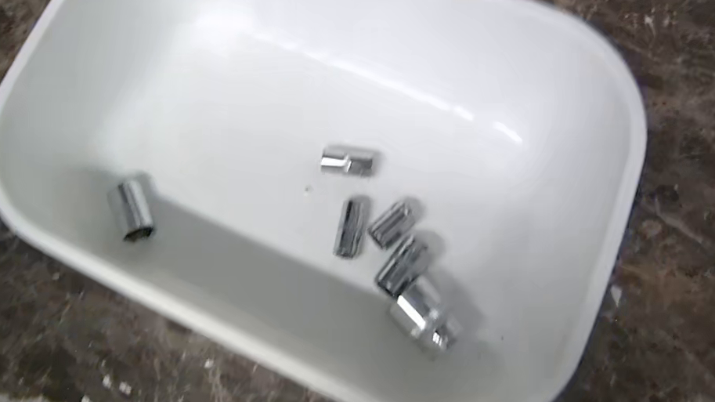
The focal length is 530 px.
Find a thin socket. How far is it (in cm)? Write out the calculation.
Position in the image: (358, 209)
Edges: (345, 257), (359, 195)
Size in the image = √((359 − 345)² + (257 − 195)²) = 64 px
Real size ≈ 2.9 cm
Depth = focal length × real size ÷ size in the image = 530 × 2.9 ÷ 64 = 24.0 cm
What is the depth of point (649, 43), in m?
0.275
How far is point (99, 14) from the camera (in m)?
0.246
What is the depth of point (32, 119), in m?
0.226
